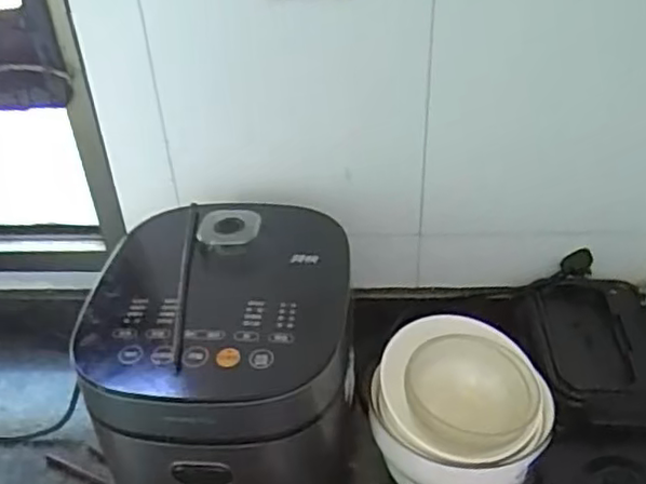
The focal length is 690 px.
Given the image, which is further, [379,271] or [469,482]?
[379,271]

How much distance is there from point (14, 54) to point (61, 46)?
0.06 metres

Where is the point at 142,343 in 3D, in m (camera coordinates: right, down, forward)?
(-0.158, 0.088, 0.600)

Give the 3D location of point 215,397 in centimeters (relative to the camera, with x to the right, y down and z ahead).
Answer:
(-8.7, 12.5, 55.6)

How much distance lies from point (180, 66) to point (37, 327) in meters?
0.40

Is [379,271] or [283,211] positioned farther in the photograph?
[379,271]

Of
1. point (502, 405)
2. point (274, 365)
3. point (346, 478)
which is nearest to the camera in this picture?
point (274, 365)

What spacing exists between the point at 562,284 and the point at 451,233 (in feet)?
0.48

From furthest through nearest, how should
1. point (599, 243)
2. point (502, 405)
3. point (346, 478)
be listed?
point (599, 243), point (346, 478), point (502, 405)

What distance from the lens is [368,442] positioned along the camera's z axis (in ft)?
2.77

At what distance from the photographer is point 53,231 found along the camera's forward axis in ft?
2.95

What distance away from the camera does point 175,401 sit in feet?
1.83

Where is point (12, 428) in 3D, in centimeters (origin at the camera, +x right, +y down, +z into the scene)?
(-35.8, 21.5, 79.1)

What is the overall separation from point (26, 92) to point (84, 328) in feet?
0.91

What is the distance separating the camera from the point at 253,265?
69.6cm

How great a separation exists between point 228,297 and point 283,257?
8.1 centimetres

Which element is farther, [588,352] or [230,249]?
[588,352]

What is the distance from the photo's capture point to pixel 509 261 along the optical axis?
870 millimetres

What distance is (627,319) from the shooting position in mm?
781

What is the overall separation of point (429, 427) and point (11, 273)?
0.59 m

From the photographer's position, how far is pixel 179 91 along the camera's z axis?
3.209 feet

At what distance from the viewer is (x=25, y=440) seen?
77.7 cm

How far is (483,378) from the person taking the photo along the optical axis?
2.191 ft
